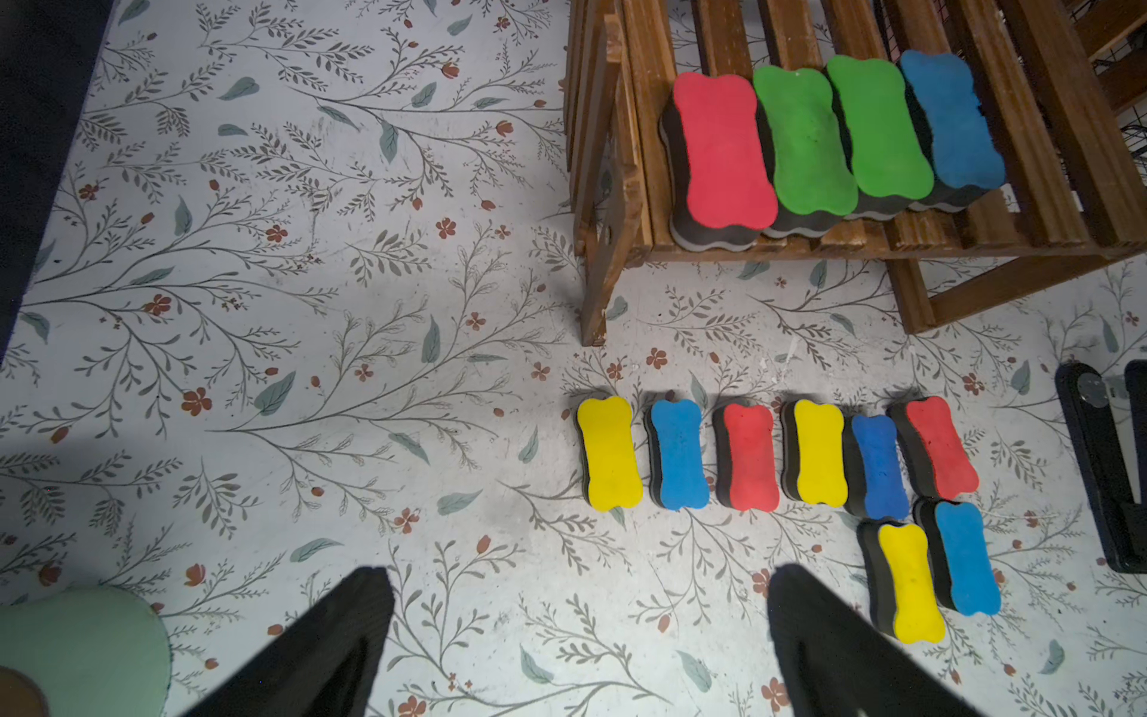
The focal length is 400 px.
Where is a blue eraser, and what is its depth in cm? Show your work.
Pixel: (678, 491)
Edge pixels: (651, 456), (701, 453)
Apparent size = √((701 - 651)² + (456 - 453)²) = 50 px
Real size ≈ 3.6 cm
Distance from the camera = focal length × real size / apparent size = 400 × 3.6 / 50 = 28.8 cm
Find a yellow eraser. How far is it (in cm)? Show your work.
Pixel: (603, 416)
Edge pixels: (586, 456), (634, 450)
Apparent size = √((634 - 586)² + (456 - 450)²) = 48 px
Real size ≈ 3.4 cm
Distance from the camera = focal length × real size / apparent size = 400 × 3.4 / 48 = 28.3 cm
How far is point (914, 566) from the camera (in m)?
0.281
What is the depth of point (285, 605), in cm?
25.3
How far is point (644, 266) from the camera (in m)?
0.337
